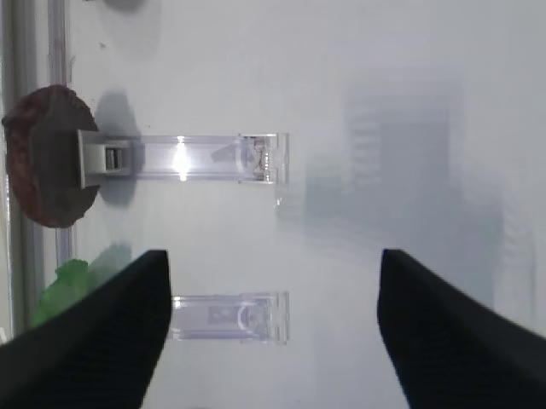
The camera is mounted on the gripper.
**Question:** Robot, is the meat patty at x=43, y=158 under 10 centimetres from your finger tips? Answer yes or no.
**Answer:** No

